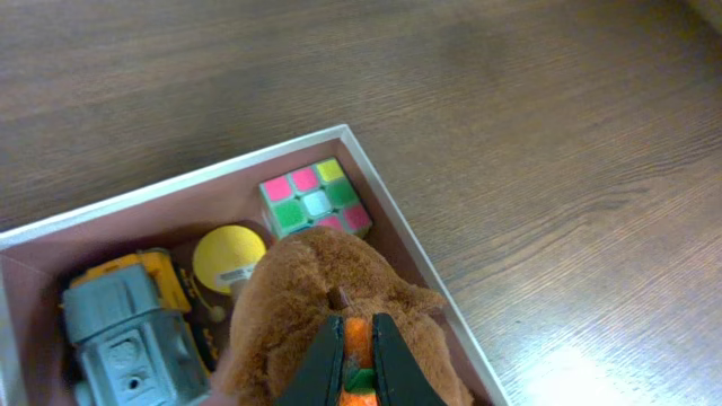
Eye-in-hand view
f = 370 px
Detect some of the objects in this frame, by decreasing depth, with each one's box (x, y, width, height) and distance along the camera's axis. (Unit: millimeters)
1. yellow round object: [193, 226, 73, 68], 258 mm
2. colorful puzzle cube: [261, 158, 111, 80], 242 mm
3. gray toy vehicle: [63, 265, 147, 141], 172 mm

